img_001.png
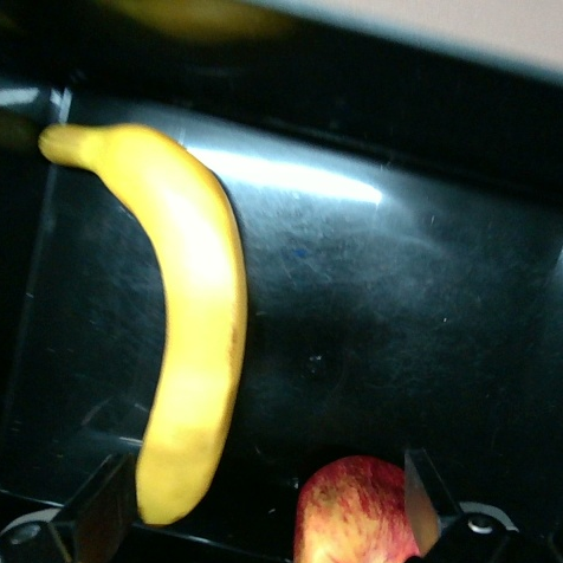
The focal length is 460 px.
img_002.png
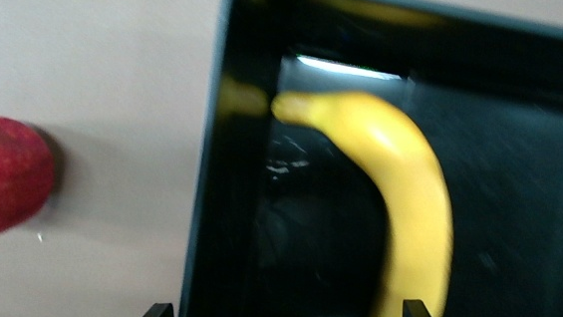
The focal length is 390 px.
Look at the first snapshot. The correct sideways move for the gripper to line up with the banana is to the left.
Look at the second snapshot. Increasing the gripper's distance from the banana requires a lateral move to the left.
